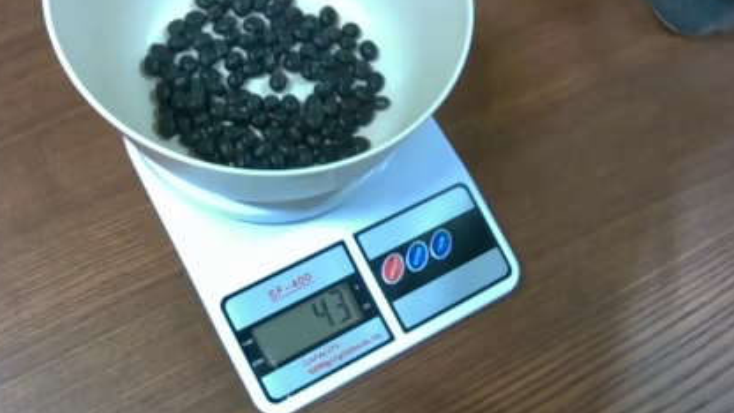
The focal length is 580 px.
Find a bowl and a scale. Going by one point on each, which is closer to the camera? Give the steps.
Bowl: pixel (113, 2), depth ≈ 25.0 cm
Scale: pixel (339, 274), depth ≈ 27.9 cm
Compare the depths: 25.0 < 27.9
Closer to the camera: bowl
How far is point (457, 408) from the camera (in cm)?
29.1
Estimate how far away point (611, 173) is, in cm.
33.9
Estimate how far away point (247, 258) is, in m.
0.27
